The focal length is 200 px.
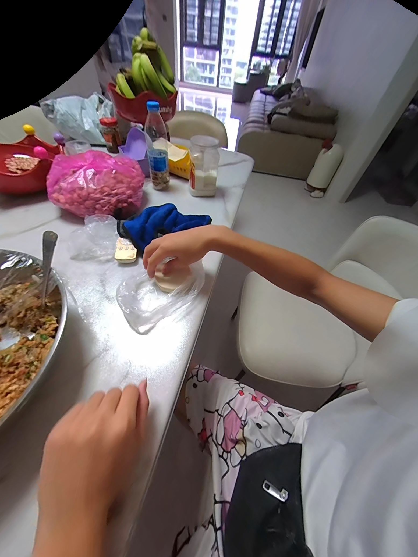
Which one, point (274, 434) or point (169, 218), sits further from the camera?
point (169, 218)

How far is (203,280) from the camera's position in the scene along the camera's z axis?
41.4cm

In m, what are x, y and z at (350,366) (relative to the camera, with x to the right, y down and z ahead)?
(0.462, 0.287, 0.651)

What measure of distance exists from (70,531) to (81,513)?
0.043ft

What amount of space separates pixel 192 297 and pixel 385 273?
839 mm

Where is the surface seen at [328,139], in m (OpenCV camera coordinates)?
(1.175, -1.366, 1.957)

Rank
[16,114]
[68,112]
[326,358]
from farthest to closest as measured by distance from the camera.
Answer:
[16,114] → [68,112] → [326,358]

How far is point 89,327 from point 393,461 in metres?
0.447

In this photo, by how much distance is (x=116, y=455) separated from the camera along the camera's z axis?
0.620 feet

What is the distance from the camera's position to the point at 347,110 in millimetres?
1639

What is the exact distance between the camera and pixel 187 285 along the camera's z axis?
1.353 feet

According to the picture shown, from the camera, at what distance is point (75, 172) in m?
0.517

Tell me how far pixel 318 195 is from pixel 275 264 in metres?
2.567

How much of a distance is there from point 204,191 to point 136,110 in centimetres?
37.4

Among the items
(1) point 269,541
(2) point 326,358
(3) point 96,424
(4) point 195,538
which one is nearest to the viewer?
(3) point 96,424

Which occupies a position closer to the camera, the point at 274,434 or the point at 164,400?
the point at 164,400

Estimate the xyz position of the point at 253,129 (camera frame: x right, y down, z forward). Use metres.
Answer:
(0.492, -1.648, 2.195)

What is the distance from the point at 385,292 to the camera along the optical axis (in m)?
0.727

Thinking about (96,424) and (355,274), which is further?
(355,274)

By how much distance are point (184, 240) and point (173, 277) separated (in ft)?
0.281

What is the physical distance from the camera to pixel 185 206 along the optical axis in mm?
676

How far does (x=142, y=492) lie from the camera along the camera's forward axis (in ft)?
0.778

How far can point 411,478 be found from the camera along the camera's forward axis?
19.2 cm
